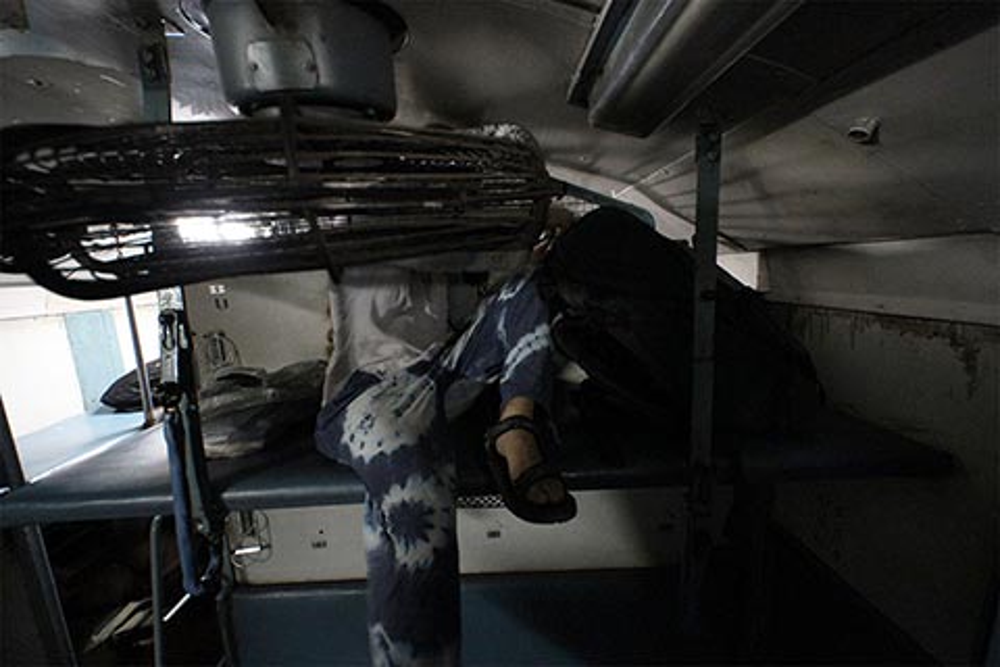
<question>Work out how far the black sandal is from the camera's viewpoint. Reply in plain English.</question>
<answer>38.2 in, roughly.</answer>
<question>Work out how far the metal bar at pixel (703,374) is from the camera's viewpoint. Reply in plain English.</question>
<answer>40.6 in, roughly.</answer>
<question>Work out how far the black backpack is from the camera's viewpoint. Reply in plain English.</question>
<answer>45.2 in, roughly.</answer>
